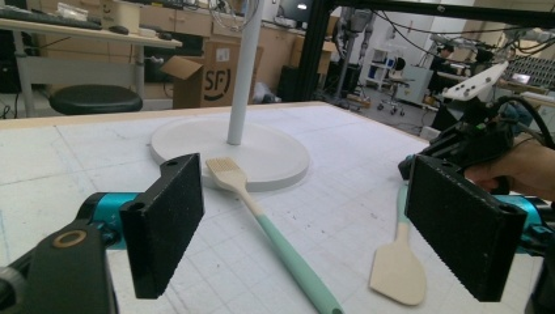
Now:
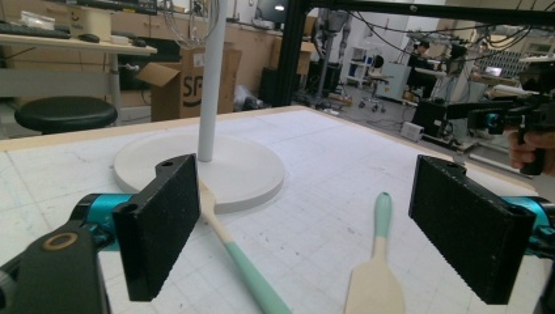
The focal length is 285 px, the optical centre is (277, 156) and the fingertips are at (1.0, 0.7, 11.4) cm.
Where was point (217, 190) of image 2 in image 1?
[248, 170]
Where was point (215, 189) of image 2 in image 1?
[246, 168]
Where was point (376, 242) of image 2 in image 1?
[399, 227]
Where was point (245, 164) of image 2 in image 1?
[272, 149]
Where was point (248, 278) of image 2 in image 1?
[278, 248]
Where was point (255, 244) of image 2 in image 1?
[284, 220]
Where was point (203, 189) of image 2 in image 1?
[233, 169]
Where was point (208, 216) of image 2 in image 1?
[241, 192]
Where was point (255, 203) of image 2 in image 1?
[283, 185]
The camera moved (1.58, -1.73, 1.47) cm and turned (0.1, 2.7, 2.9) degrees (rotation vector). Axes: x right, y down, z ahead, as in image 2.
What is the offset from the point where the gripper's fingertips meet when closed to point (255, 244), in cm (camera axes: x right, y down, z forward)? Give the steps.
Same point in image 1: (284, 220)
Lens distortion: small
Corrected for the turn = (284, 220) rotated by (-0.1, -2.7, -2.9) degrees = (274, 220)
Parallax in y = 220 - 244 = -24 px
Pixels from centre = 220 - 156 = 64 px
Depth = (focal length · move down - pixels from centre · move ahead) / parallax = (285 · (-1.73) - 64 · 1.47) / (-24) = (-493.05 - 94.08) / (-24) = -587.13 / (-24) = 24.5 cm
Right of the camera = (x - centre x) · depth / focal length = (255 - 277) · 24.5 / 285 = -1.9 cm
Down from the camera = (y - centre y) · depth / focal length = (244 - 156) · 24.5 / 285 = 7.6 cm
Offset = (right, down, depth) - fingertips = (-1.9, 7.6, 24.5) - (1.0, 0.7, 11.4) = (-2.9, 6.9, 13.1) cm
Between the fingers? no
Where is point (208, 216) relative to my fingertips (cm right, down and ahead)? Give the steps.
Same point in image 1: (241, 192)
Lens distortion: small
Corrected for the turn = (241, 192) rotated by (-0.1, -2.7, -2.9) degrees = (229, 195)
Parallax in x = 229 - 208 = 21 px
Pixels from centre = 229 - 277 = -48 px
Depth = (focal length · move right - pixels from centre · move ahead) / parallax = (285 · 1.58 - (-48) · 1.47) / 21 = (450.3 - (-70.56)) / 21 = 520.86 / 21 = 24.8 cm
Right of the camera = (x - centre x) · depth / focal length = (208 - 277) · 24.8 / 285 = -6.0 cm
Down from the camera = (y - centre y) · depth / focal length = (216 - 156) · 24.8 / 285 = 5.2 cm
Offset = (right, down, depth) - fingertips = (-6.0, 5.2, 24.8) - (1.0, 0.7, 11.4) = (-7.0, 4.5, 13.4) cm
Between the fingers? no
